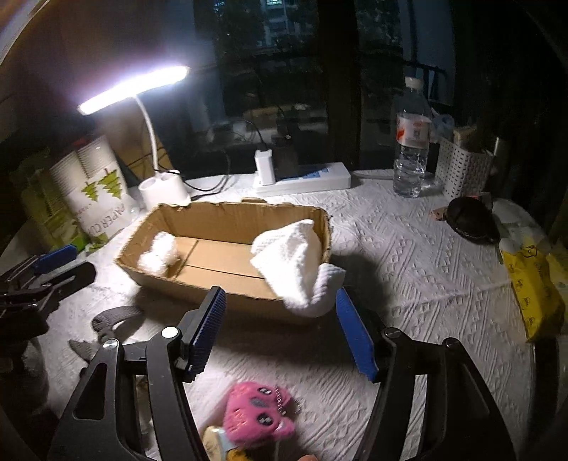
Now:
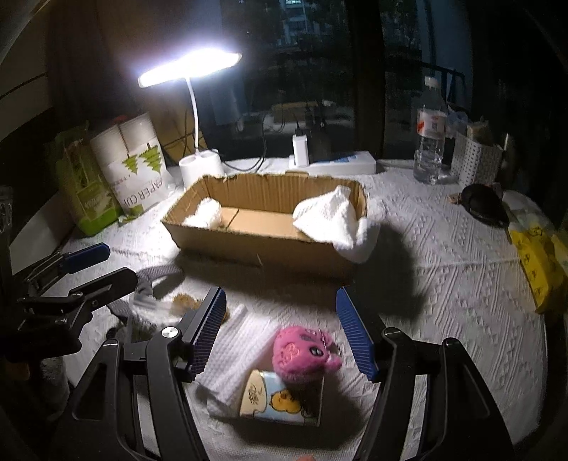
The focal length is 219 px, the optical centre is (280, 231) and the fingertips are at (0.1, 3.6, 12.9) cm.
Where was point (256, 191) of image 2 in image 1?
[213, 221]
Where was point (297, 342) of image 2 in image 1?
[246, 408]
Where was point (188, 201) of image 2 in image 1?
[144, 235]
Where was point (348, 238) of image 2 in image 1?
[301, 295]
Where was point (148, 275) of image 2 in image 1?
[109, 318]
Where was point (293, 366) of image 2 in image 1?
[239, 436]
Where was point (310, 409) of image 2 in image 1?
out of view
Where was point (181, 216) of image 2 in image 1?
[137, 253]
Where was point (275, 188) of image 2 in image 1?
[233, 218]
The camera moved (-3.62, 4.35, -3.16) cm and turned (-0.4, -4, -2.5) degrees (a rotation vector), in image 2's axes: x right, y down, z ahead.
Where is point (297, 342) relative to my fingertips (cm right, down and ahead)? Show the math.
Match in image 1: (246, 408)
Lens distortion: too large to triangulate
Depth ≈ 15.9 cm
Right of the camera ≈ 1.3 cm
Down from the camera ≈ 8.8 cm
From the fingertips = (right, down, depth) - fingertips = (1.3, 8.8, 15.9) - (0.1, 3.6, 12.9) = (1.2, 5.2, 3.0) cm
If I closed now, would that point be between the fingertips? no
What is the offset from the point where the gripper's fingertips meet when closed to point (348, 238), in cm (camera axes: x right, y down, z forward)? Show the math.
Match in image 1: (301, 295)
Lens distortion: small
Without the rotation = (301, 295) rotated by (0.4, 4, 2.5) degrees = (314, 295)
Disparity in y = 295 - 238 = 57 px
Pixels from centre = 295 - 231 = 64 px
Depth = (focal length * move down - pixels from centre * move ahead) / disparity = (219 * 4.35 - 64 * (-3.16)) / 57 = (952.65 - (-202.24)) / 57 = 1154.89 / 57 = 20.3 cm
Right of the camera ≈ 6.5 cm
Down from the camera ≈ 0.7 cm
From the fingertips = (right, down, depth) - fingertips = (6.5, 0.7, 20.3) - (0.1, 3.6, 12.9) = (6.4, -2.9, 7.4) cm
If I closed now, would that point be between the fingertips? no
